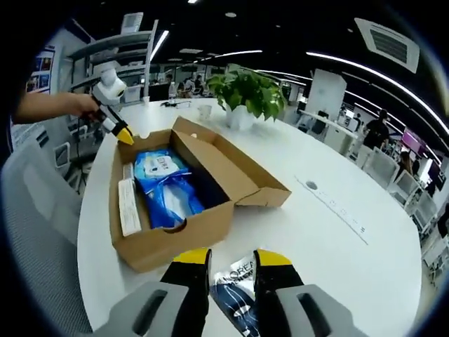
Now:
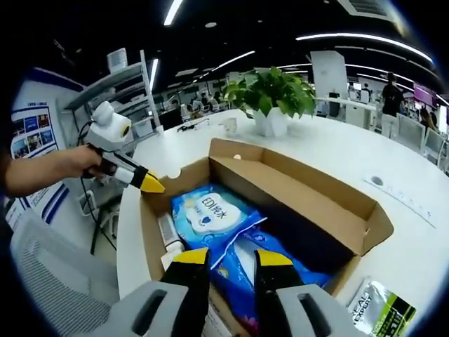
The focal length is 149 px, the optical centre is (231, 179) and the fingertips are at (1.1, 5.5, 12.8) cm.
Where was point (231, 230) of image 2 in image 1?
[166, 175]
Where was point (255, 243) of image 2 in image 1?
[177, 185]
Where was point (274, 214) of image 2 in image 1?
[198, 173]
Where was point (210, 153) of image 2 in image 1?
[174, 127]
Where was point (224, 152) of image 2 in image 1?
[185, 129]
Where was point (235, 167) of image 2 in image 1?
[187, 141]
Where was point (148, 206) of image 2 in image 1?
[119, 153]
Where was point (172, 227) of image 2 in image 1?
[132, 172]
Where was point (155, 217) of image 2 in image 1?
[122, 163]
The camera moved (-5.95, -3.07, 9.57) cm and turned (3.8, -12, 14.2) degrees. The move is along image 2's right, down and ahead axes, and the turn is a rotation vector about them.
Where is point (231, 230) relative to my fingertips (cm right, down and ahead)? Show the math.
Match in image 1: (166, 175)
Lens distortion: small
Without the rotation = (166, 175) rotated by (-3.8, 12, -14.2) degrees = (202, 196)
Parallax in y = 196 - 230 = -34 px
Pixels from centre = 196 - 179 = 17 px
Depth = (focal length * move down - pixels from centre * move ahead) / parallax = (149 * (-3.07) - 17 * 9.57) / (-34) = (-457.43 - 162.69) / (-34) = -620.12 / (-34) = 18.2 cm
Right of the camera ~ 0.1 cm
Down from the camera ~ 6.4 cm
Offset = (right, down, depth) - fingertips = (0.1, 6.4, 18.2) - (1.1, 5.5, 12.8) = (-1.0, 0.9, 5.4) cm
If I closed now, would that point be between the fingertips? no
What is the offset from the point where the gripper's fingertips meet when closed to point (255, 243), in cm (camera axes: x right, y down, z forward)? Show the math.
Match in image 1: (177, 185)
Lens distortion: too large to triangulate
Estimated depth ~ 15.5 cm
Right of the camera ~ 2.7 cm
Down from the camera ~ 7.1 cm
Offset = (right, down, depth) - fingertips = (2.7, 7.1, 15.5) - (1.1, 5.5, 12.8) = (1.6, 1.6, 2.7) cm
If I closed now, would that point be between the fingertips? no
